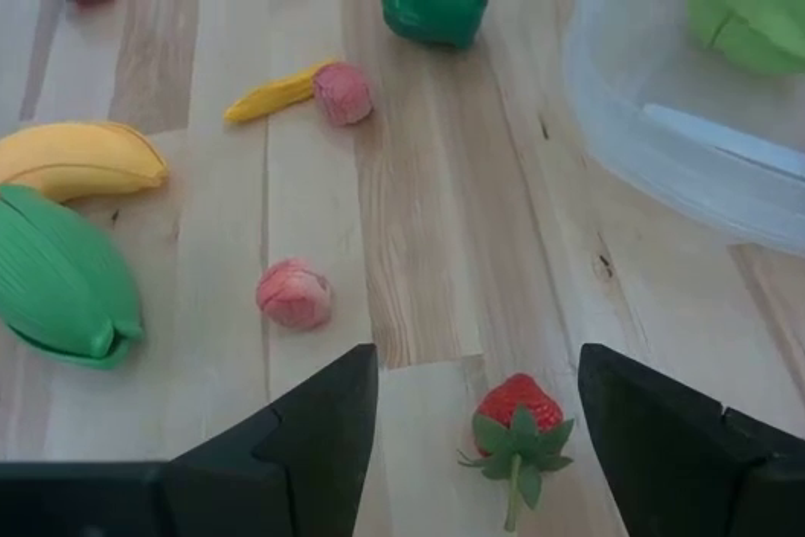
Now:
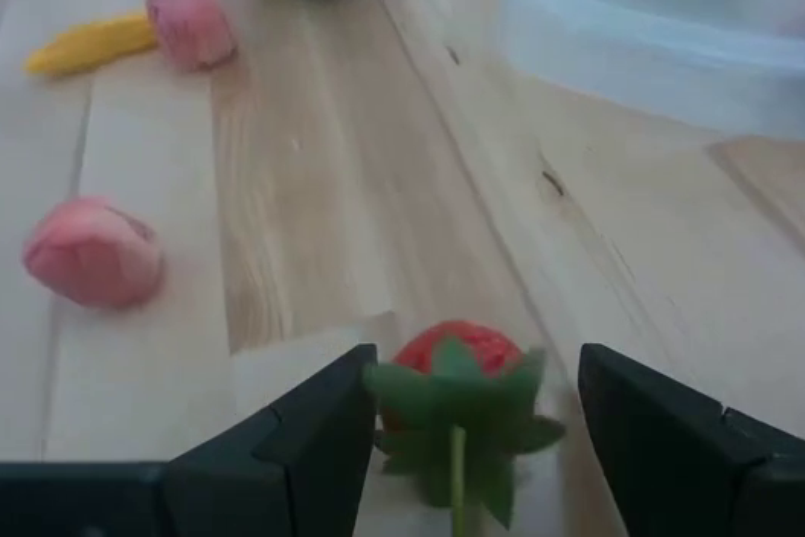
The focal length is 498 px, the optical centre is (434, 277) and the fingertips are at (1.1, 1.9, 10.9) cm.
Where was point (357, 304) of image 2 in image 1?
[458, 345]
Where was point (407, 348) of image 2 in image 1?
[491, 395]
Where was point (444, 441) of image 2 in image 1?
[509, 463]
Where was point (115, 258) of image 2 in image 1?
[312, 308]
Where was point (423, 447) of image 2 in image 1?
[500, 466]
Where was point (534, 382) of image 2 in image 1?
[564, 438]
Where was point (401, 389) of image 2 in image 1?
[488, 432]
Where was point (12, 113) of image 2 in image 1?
[215, 153]
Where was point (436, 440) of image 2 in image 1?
[503, 458]
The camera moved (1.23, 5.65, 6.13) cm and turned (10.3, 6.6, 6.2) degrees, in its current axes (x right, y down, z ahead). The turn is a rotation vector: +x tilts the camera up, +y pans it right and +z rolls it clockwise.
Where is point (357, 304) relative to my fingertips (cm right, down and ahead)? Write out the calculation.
In image 1: (458, 345)
Lens distortion: small
With the camera's turn undone = (458, 345) rotated by (-10.3, -6.6, -6.2) degrees = (413, 439)
Parallax in y = 439 - 304 = 135 px
Pixels from centre = 439 - 277 = 162 px
Depth = (focal length * move down - pixels from centre * move ahead) / parallax = (498 * 5.65 - 162 * 6.13) / 135 = (2813.7 - 993.06) / 135 = 1820.64 / 135 = 13.5 cm
Right of the camera = (x - centre x) * depth / focal length = (357 - 434) * 13.5 / 498 = -2.1 cm
Down from the camera = (y - centre y) * depth / focal length = (304 - 277) * 13.5 / 498 = 0.7 cm
Offset = (right, down, depth) - fingertips = (-2.1, 0.7, 13.5) - (1.1, 1.9, 10.9) = (-3.2, -1.2, 2.6) cm
Between the fingers? no
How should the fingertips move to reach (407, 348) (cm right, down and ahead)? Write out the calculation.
In image 1: (491, 395)
Lens distortion: small
With the camera's turn undone = (491, 395) rotated by (-10.3, -6.6, -6.2) degrees = (453, 489)
Parallax in y = 489 - 348 = 141 px
Pixels from centre = 489 - 277 = 212 px
Depth = (focal length * move down - pixels from centre * move ahead) / parallax = (498 * 5.65 - 212 * 6.13) / 141 = (2813.7 - 1299.56) / 141 = 1514.14 / 141 = 10.7 cm
Right of the camera = (x - centre x) * depth / focal length = (407 - 434) * 10.7 / 498 = -0.6 cm
Down from the camera = (y - centre y) * depth / focal length = (348 - 277) * 10.7 / 498 = 1.5 cm
Offset = (right, down, depth) - fingertips = (-0.6, 1.5, 10.7) - (1.1, 1.9, 10.9) = (-1.7, -0.4, -0.2) cm
Between the fingers? yes
